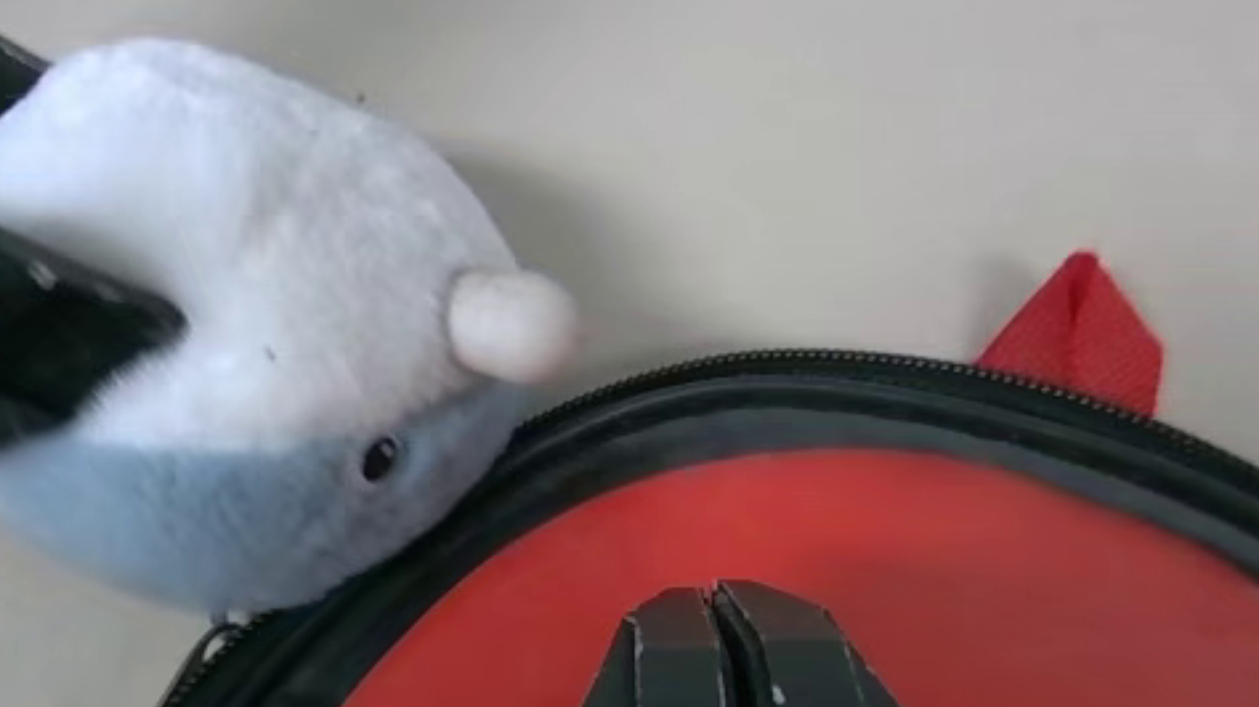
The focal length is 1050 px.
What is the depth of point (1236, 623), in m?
0.120
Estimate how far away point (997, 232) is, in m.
0.168
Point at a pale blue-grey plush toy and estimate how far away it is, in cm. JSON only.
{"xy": [338, 392], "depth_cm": 12.4}
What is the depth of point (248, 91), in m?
0.129
